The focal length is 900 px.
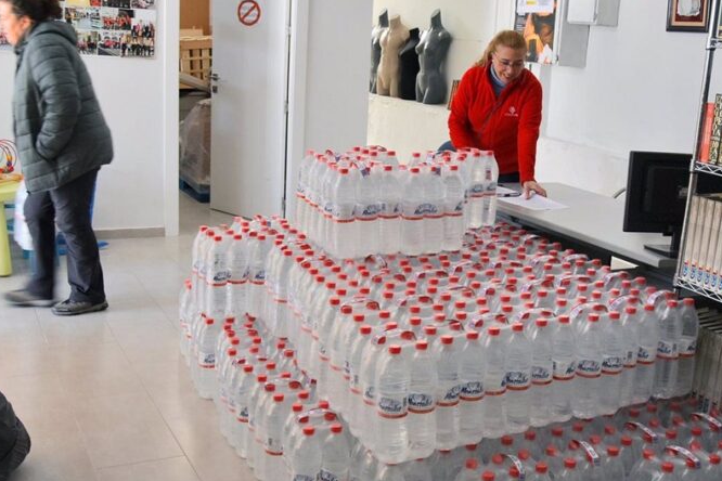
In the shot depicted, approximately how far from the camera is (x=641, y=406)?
10.6 feet

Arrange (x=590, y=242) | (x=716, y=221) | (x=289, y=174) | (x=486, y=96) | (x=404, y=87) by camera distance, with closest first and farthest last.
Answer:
(x=716, y=221) < (x=590, y=242) < (x=486, y=96) < (x=289, y=174) < (x=404, y=87)

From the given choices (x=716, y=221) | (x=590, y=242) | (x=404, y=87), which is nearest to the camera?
(x=716, y=221)

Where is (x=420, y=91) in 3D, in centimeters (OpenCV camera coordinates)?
(60, -150, 907)

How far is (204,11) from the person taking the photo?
9.99 metres

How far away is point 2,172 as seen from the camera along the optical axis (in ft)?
18.6

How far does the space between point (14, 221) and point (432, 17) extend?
4810 mm

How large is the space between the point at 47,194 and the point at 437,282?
2579 mm

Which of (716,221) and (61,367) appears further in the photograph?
(61,367)

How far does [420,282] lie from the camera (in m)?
3.29

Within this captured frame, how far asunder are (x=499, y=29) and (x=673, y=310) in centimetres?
548

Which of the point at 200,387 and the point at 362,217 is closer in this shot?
the point at 362,217

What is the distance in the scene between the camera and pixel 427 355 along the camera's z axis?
2.63 metres

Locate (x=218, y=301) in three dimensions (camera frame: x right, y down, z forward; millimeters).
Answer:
(-610, 263, 3895)

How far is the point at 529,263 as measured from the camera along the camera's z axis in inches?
140

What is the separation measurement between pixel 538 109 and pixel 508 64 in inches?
11.0

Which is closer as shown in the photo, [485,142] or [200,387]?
[200,387]

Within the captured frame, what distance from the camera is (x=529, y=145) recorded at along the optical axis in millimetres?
4559

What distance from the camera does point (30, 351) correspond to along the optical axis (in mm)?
4420

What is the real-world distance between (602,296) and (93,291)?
9.88 ft

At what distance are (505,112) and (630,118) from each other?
2268mm

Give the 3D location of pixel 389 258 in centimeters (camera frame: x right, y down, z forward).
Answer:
(11, 7, 350)

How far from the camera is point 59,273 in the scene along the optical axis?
18.5ft
